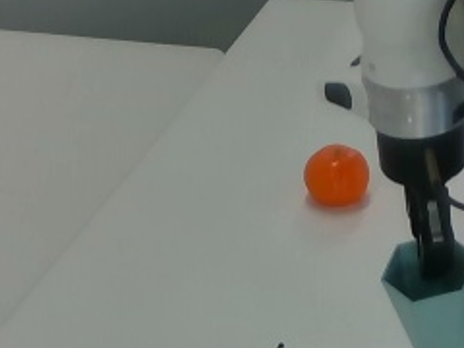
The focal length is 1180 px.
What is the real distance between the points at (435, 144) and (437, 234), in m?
0.079
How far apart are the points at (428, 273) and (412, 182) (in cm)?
11.8
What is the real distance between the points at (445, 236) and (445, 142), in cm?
8.1
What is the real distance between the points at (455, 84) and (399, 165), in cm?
8.8
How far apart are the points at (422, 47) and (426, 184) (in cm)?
13.1
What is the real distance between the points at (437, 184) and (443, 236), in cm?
4.4
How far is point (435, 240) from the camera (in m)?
0.986
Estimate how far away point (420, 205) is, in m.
0.990
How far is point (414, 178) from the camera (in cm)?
97.5
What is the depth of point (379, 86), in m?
0.922
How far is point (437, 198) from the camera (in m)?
0.986
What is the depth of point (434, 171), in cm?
96.8
